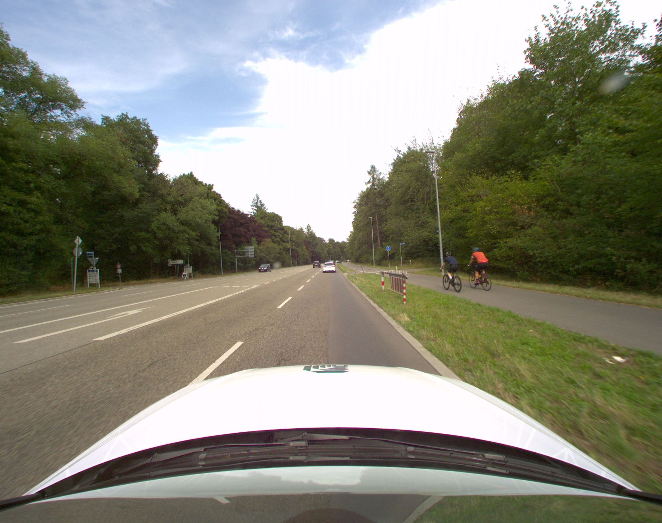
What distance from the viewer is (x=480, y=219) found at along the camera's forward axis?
15.3 meters

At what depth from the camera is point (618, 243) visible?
8.63 metres

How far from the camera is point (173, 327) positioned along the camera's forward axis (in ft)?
22.6

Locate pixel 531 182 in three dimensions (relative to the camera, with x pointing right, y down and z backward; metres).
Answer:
(10.28, -3.99, -14.50)

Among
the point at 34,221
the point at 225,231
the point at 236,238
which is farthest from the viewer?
the point at 236,238

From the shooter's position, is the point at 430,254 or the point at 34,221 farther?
the point at 430,254

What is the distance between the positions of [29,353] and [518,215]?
53.1 feet

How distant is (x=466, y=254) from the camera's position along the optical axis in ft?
63.4

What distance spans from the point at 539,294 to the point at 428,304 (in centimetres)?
361

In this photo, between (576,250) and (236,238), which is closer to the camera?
(576,250)

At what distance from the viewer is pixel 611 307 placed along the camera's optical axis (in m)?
6.83

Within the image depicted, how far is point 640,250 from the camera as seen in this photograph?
8091 mm

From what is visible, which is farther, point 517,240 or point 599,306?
point 517,240

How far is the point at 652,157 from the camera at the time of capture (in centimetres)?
698

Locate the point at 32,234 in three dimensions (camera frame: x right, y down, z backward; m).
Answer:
(-20.57, -1.80, -18.09)

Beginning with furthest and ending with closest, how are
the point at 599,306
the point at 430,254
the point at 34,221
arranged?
the point at 430,254
the point at 34,221
the point at 599,306

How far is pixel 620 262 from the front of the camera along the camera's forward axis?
329 inches

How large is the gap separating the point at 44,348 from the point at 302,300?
291 inches

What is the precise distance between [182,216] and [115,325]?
100ft

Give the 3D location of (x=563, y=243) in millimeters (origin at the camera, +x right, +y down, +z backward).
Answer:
(7977, -624, -9710)

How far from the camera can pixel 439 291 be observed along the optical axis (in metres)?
11.5

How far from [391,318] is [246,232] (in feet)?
187

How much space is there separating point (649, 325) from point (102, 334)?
11.4m
